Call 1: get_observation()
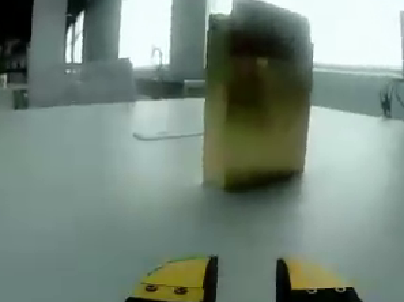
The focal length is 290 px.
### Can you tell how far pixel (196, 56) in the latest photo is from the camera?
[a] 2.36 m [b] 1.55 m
[a]

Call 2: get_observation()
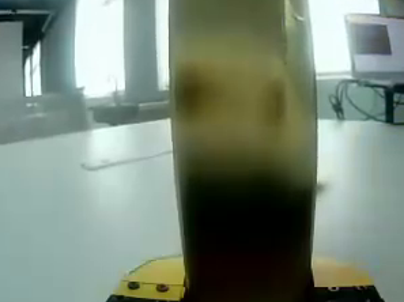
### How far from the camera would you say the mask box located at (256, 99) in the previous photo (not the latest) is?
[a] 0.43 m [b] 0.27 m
[b]

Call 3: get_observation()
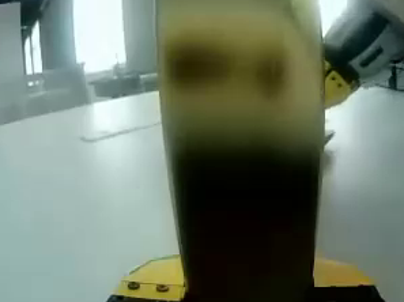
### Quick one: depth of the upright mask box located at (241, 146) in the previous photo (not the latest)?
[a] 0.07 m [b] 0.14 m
[a]

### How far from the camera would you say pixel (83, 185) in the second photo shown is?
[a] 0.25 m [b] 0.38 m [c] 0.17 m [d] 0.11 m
[b]

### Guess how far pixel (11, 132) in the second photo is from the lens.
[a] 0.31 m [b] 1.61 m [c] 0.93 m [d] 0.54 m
[c]

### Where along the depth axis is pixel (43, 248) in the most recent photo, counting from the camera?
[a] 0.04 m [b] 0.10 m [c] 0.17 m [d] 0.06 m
[c]

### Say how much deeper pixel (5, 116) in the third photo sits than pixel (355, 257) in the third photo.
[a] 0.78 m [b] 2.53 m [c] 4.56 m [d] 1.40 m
[a]

